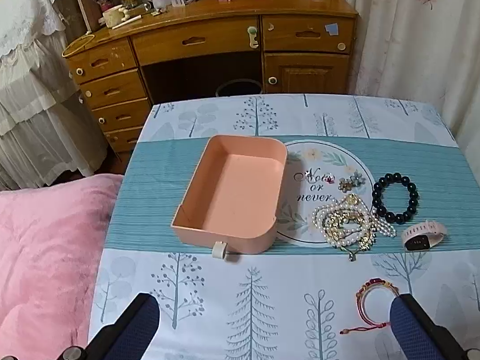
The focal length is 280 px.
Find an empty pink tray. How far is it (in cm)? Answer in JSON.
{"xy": [234, 196], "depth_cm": 41.6}
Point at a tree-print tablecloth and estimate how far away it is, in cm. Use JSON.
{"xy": [255, 332], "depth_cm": 31.6}
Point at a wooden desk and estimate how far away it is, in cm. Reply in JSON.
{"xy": [220, 46], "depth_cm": 85.7}
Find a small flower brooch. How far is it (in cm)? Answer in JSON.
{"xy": [351, 182], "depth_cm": 42.3}
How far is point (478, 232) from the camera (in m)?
0.37
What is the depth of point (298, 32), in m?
0.81
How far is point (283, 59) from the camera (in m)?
0.91
